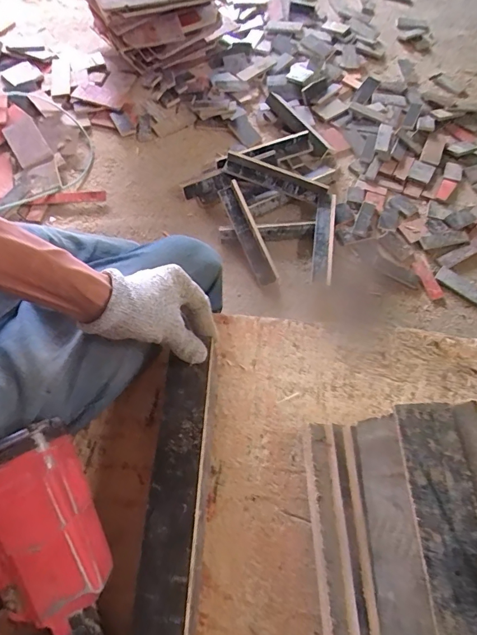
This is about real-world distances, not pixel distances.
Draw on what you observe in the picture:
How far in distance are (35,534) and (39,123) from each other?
1.84 metres

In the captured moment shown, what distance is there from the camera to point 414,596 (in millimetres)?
320

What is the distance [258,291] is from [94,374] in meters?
0.94

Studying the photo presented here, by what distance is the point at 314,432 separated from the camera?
0.44 metres

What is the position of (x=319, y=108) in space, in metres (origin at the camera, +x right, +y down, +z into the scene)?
(0.355, -0.914, 1.774)

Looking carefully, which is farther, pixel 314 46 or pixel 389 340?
pixel 314 46

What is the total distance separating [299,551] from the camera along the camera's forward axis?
0.41 metres

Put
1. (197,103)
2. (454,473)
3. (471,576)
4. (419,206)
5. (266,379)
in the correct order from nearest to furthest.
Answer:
(471,576) → (454,473) → (266,379) → (419,206) → (197,103)

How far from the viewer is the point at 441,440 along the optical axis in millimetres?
351

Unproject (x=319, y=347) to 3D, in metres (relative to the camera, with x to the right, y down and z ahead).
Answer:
(0.105, 0.039, 0.525)

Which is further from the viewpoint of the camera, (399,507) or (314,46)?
(314,46)

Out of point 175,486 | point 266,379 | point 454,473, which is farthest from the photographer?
point 266,379

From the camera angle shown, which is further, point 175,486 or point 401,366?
point 401,366

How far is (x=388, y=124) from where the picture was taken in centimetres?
168.6

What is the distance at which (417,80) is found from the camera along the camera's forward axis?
1.84 meters

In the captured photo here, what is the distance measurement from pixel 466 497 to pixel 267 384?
0.24m

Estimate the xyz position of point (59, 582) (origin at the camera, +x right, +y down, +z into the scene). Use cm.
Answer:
(-14.3, 21.2, 32.5)

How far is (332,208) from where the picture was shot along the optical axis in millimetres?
1458

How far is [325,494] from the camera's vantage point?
408 millimetres

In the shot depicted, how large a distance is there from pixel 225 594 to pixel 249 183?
1.38 meters

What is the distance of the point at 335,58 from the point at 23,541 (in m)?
2.21

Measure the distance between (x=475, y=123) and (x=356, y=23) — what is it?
2.974 ft

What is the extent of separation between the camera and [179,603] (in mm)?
340
